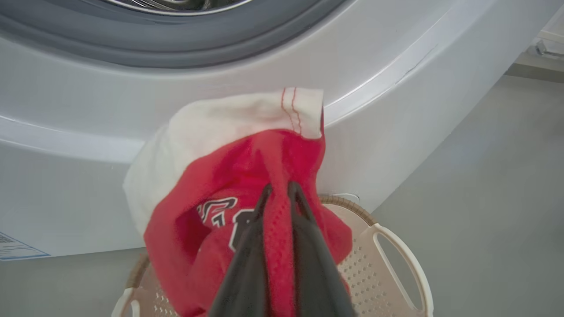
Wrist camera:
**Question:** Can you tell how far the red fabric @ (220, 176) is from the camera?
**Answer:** Looks like 9.7 centimetres.

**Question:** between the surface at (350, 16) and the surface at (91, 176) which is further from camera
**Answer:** That's the surface at (91, 176).

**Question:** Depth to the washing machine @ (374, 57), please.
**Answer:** The depth is 17.2 centimetres.

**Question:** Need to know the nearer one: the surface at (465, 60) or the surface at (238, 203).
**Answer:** It's the surface at (238, 203).

